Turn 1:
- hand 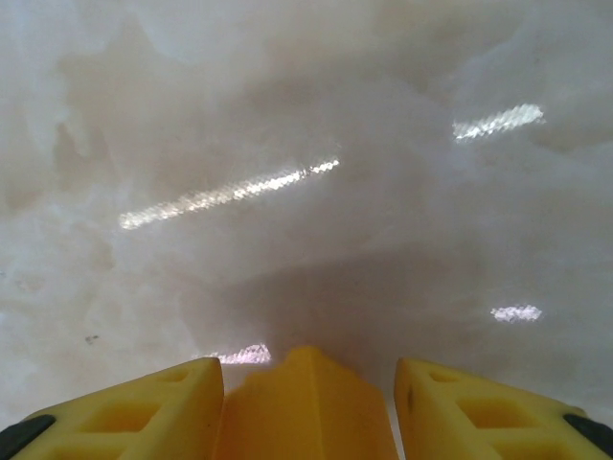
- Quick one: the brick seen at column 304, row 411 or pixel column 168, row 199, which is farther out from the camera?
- Pixel column 168, row 199 is further away.
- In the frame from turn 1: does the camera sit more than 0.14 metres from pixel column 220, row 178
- Nope.
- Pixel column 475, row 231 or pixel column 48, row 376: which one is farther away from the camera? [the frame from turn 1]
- Pixel column 48, row 376 lies farther out.
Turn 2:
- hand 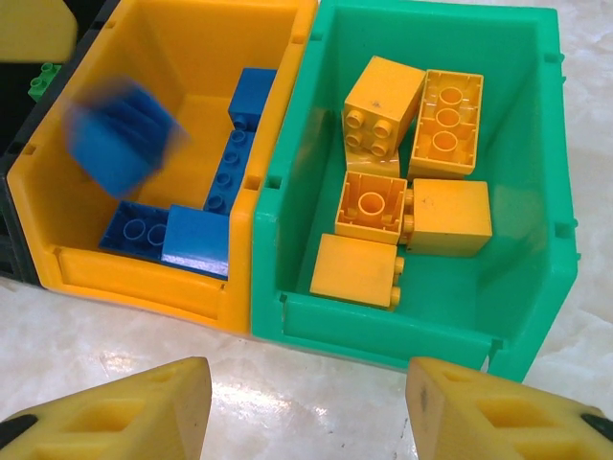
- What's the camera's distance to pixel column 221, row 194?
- Estimated at 0.226 metres.
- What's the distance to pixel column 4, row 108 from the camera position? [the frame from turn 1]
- The camera is 0.113 metres from pixel column 4, row 108.
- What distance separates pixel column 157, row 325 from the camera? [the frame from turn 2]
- Its depth is about 0.221 metres.
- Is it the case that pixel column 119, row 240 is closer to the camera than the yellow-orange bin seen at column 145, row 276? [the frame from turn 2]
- Nope.
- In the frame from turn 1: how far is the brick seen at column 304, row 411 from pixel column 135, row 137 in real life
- About 0.085 metres, straight-line.
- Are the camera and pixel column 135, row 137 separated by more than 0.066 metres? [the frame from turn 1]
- Yep.
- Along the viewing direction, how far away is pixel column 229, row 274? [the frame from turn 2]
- About 0.169 metres from the camera.
